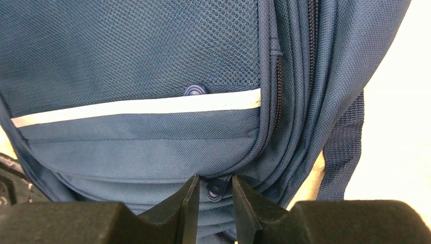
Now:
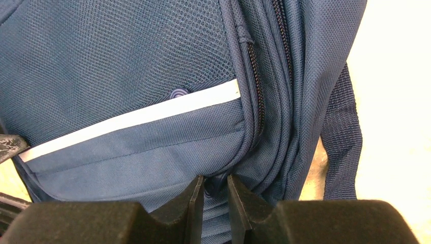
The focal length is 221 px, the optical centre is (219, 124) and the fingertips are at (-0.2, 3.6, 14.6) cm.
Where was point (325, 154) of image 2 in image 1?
[323, 162]
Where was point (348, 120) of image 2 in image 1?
[352, 135]
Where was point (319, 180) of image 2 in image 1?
[314, 184]
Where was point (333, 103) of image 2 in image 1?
[343, 119]
